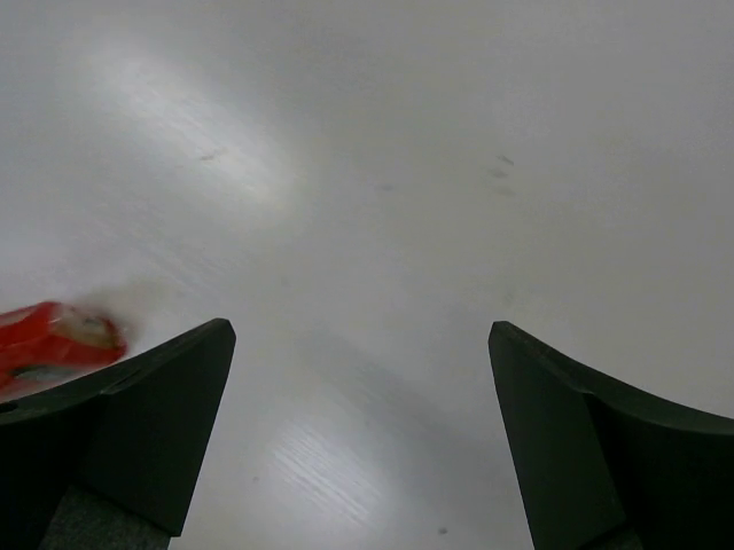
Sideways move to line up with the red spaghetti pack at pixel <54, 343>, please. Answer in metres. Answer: left: 0.172
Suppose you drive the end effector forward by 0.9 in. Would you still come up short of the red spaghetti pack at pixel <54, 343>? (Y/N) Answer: Y
